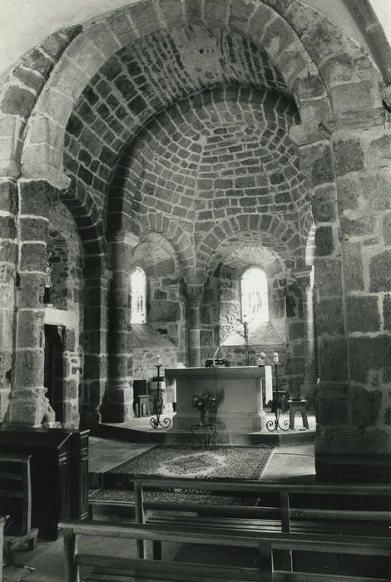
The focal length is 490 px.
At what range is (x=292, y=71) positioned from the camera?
15.8 feet

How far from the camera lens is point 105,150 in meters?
8.88

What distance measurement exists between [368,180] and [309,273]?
6887 millimetres

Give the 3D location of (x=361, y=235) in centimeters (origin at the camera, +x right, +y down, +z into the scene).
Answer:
(144, -48, 424)

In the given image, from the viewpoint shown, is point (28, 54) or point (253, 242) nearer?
point (28, 54)

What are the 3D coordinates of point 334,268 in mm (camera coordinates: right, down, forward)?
(1257, -208, 4430)

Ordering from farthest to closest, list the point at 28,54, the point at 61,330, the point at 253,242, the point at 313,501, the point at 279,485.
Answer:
1. the point at 253,242
2. the point at 61,330
3. the point at 28,54
4. the point at 313,501
5. the point at 279,485

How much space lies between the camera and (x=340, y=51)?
452 centimetres

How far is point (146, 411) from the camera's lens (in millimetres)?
10016

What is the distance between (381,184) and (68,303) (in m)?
6.12

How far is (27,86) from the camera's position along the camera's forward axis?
5465mm

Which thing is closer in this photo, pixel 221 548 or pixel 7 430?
pixel 221 548

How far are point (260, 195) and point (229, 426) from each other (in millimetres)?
5986

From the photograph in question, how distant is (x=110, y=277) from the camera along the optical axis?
9.32 meters

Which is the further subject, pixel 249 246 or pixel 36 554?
pixel 249 246

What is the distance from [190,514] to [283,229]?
7.88 meters

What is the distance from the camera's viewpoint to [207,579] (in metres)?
2.09

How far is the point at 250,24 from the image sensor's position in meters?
5.11

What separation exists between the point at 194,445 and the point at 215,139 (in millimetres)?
6724

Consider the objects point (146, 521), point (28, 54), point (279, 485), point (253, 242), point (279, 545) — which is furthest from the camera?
point (253, 242)

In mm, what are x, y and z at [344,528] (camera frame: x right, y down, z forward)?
(856, 1361, 2797)

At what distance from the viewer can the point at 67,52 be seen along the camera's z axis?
554cm

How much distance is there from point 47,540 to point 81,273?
18.9 feet
